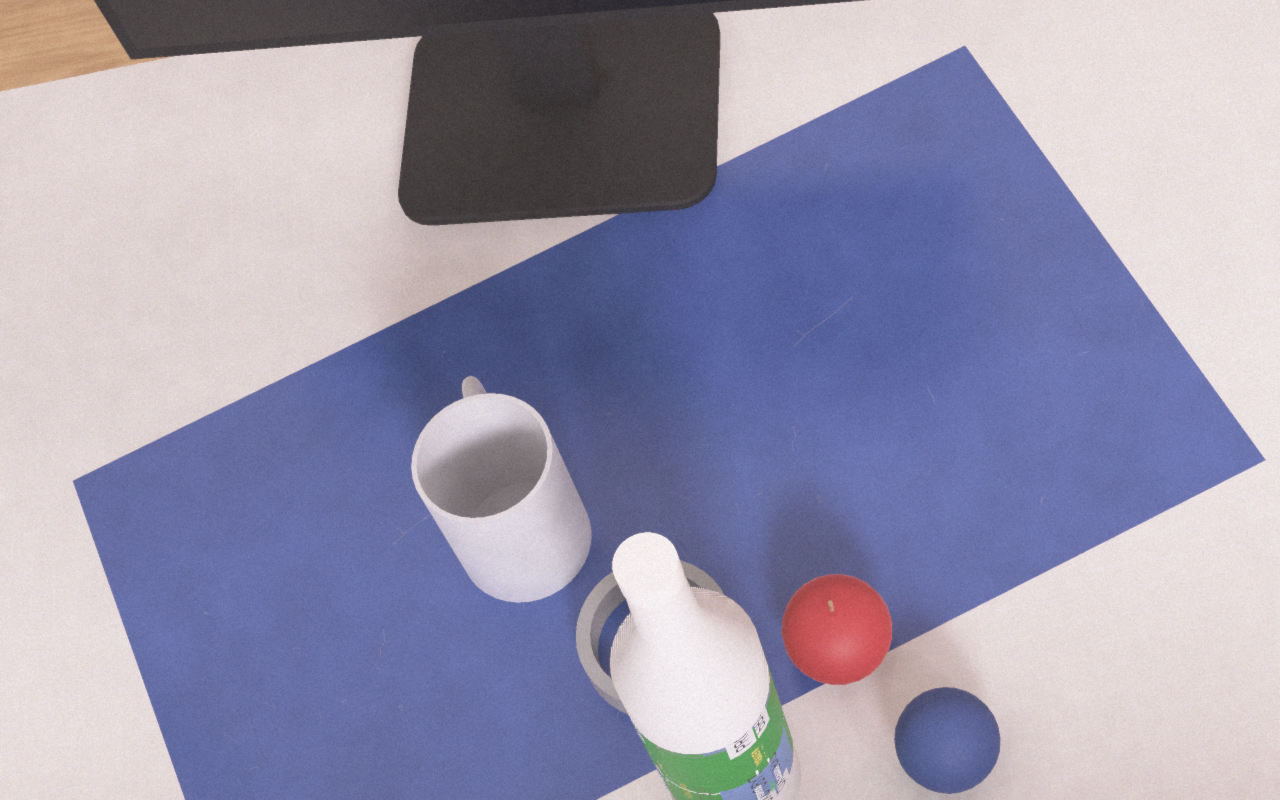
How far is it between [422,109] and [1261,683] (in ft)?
2.238

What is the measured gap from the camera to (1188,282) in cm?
130.1

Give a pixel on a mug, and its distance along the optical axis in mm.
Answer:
[490,478], 1296 mm

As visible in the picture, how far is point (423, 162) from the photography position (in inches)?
56.62

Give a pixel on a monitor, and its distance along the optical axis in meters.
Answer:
[514,111], 1.446 meters

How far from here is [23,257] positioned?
4.833ft

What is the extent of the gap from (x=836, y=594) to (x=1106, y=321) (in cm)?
26.7

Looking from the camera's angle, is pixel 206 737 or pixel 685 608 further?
pixel 206 737

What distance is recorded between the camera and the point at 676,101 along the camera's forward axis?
1.425 metres

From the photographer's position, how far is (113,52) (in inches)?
105.88

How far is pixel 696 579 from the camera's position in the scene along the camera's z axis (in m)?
1.236

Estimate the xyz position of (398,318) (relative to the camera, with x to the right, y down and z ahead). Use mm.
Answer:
(-161, -54, 1392)

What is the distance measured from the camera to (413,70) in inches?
58.24

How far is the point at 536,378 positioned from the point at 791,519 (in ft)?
0.650

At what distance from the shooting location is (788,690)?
3.998 ft

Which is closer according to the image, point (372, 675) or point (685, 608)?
point (685, 608)

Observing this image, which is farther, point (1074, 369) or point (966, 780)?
point (1074, 369)

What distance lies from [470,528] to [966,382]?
329mm

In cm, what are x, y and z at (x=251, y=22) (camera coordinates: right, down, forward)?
(-25.4, -24.7, 136.4)
